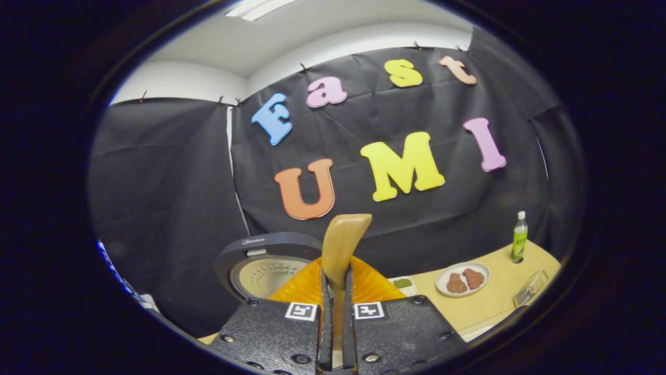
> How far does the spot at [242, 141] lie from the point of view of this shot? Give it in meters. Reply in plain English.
The depth of the spot at [242, 141] is 0.904 meters.
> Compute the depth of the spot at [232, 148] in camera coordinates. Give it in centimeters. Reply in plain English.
In camera coordinates, the spot at [232, 148] has a depth of 90.7 centimeters.
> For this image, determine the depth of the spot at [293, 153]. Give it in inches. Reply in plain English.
In this image, the depth of the spot at [293, 153] is roughly 34.5 inches.
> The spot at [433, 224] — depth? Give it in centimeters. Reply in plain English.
From the lens, the spot at [433, 224] is about 65.4 centimeters away.
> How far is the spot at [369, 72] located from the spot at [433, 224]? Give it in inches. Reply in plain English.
The direct distance between the spot at [369, 72] and the spot at [433, 224] works out to 39.8 inches.
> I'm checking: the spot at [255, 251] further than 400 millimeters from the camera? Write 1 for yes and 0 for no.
0
